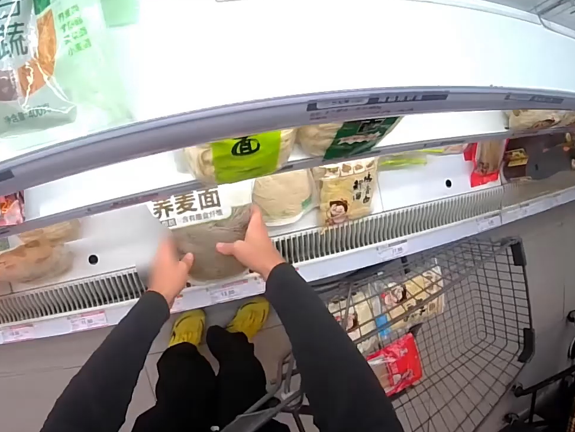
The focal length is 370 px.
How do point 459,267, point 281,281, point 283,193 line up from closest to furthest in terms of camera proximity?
point 281,281
point 283,193
point 459,267

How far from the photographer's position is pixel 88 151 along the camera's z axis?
0.166m

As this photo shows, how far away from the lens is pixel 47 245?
1.867 ft

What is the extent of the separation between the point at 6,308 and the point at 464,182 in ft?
4.415

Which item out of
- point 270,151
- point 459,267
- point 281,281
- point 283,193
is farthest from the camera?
point 459,267

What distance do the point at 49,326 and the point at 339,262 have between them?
75.9 cm

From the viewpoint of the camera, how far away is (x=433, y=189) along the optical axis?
965 mm

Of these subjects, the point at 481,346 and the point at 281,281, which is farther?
the point at 481,346

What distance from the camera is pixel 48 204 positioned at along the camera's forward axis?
42.7 centimetres

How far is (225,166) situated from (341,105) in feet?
0.810

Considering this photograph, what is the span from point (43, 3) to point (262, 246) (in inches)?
18.28

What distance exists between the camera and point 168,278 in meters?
0.526

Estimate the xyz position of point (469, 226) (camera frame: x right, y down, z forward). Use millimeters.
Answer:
(562, 21, 1014)

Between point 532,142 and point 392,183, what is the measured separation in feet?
1.526

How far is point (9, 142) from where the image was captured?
0.473 feet

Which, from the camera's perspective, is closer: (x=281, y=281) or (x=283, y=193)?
(x=281, y=281)

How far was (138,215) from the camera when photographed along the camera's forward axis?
0.795 meters

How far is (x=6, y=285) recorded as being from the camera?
2.246 feet

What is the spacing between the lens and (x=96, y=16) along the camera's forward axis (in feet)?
0.422

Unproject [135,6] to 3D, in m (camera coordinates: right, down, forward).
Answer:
(-0.076, -0.117, 0.163)

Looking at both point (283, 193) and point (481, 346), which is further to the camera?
point (481, 346)

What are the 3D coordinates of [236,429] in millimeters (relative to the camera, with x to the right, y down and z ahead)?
(-51, 249, 371)

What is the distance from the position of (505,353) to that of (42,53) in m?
1.160
